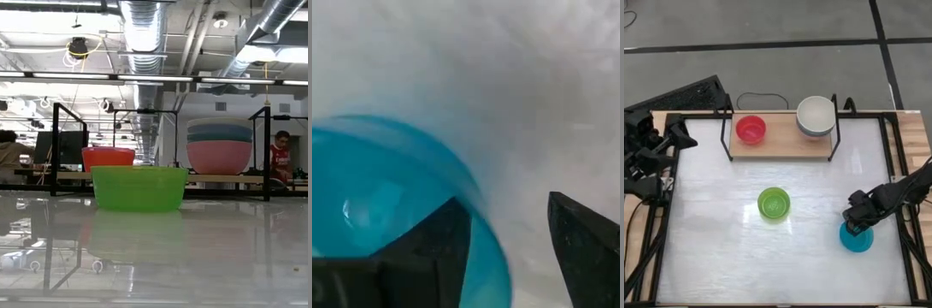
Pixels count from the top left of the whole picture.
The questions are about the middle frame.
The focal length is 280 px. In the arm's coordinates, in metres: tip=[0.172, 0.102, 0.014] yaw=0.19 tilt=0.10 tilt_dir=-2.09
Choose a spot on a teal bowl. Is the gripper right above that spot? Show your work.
Teal bowl: at (336, 197)
Where the gripper would land: (508, 168)
Error right in the picture ~ -0.089 m
Error up in the picture ~ -0.018 m
Picture right, in the arm's axes = (cos(yaw), sin(yaw)) = (cos(0.19), sin(0.19)) = (0.982, 0.189)
Picture up, in the arm's axes = (-sin(yaw), cos(yaw)) = (-0.189, 0.982)
Move = error right * picture right + error up * picture up = -0.089 * (0.982, 0.189) + (-0.018) * (-0.189, 0.982) = (-0.084, -0.034) m
New position = tip + move = (0.172, 0.102) + (-0.084, -0.034) = (0.088, 0.068) m
Length of the move = sqrt((-0.084)**2 + (-0.034)**2) = 0.091 m
Lined up (within 0.02 m)? 0.091 >= 0.02, so no
